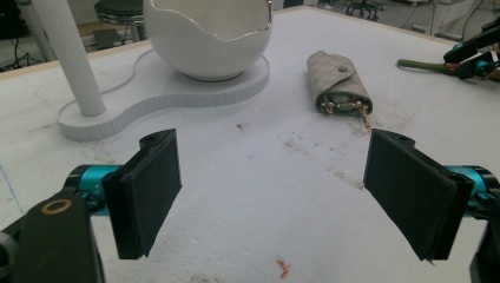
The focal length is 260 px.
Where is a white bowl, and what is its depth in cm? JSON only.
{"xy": [209, 34], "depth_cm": 22.7}
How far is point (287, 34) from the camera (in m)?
0.496
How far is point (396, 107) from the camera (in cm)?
29.8
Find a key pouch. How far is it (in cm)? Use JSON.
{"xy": [337, 87], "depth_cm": 26.6}
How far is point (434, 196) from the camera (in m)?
0.071
